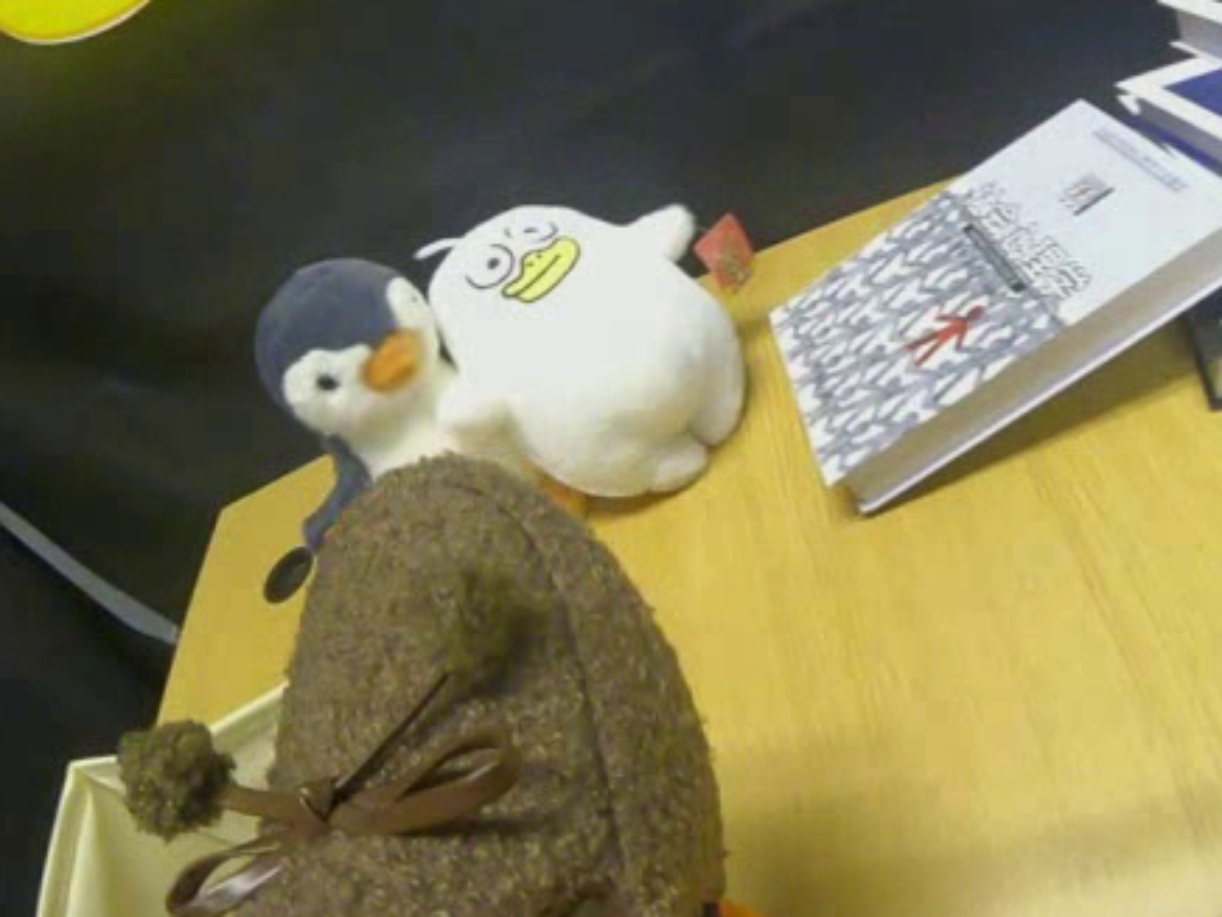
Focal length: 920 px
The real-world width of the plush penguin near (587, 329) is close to 15.5 centimeters.
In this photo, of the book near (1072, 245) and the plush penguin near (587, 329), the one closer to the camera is the book.
